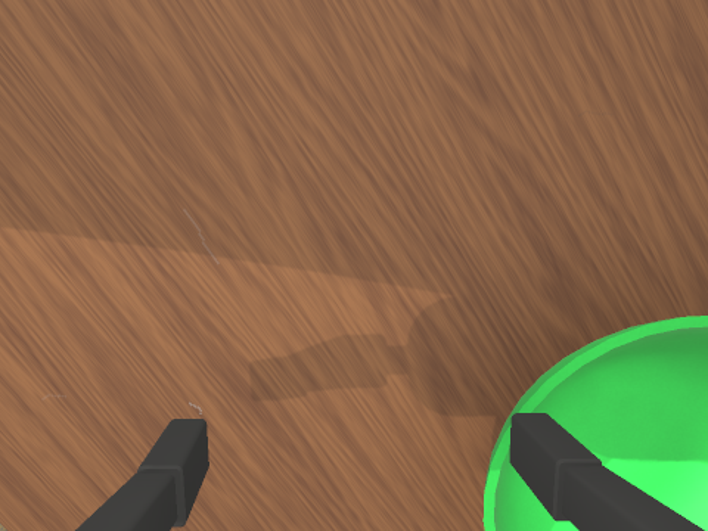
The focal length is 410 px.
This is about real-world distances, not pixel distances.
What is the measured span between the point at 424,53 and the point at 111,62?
89 mm

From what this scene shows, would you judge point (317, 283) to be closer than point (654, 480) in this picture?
Yes

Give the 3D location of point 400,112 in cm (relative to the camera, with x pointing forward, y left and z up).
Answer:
(12.2, -1.3, 4.4)

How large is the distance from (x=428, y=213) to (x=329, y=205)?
0.030 meters

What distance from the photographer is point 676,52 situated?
0.127 m

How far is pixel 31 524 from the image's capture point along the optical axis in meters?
0.138

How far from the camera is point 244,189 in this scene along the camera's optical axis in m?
0.122

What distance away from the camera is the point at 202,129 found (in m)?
0.117

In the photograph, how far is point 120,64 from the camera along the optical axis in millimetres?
111

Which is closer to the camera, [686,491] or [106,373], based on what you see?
[106,373]

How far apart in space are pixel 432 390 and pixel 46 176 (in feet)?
0.457

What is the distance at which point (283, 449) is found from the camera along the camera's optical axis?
0.141 m

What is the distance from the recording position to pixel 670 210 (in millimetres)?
136

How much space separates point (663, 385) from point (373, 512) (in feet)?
0.342

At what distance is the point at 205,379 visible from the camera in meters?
0.133

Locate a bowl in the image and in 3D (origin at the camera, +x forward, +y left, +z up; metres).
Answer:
(665,422), at (0.147, -0.101, -0.051)

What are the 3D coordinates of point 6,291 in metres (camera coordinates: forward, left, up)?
(0.121, 0.111, -0.008)
